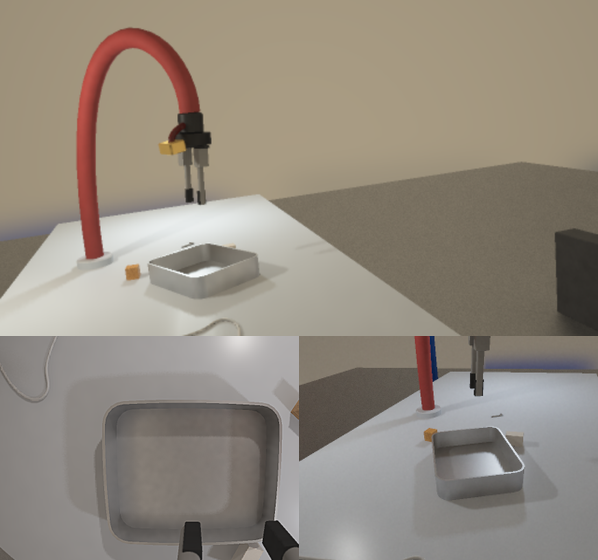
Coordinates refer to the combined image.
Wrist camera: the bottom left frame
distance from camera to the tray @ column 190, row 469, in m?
0.278 m

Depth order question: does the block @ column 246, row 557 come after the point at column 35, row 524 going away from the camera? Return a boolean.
false

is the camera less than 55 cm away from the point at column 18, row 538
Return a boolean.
true

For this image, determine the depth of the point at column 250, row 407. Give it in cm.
24.0 cm

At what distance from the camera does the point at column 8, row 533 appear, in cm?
34.4 cm

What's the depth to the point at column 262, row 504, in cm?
26.2 cm

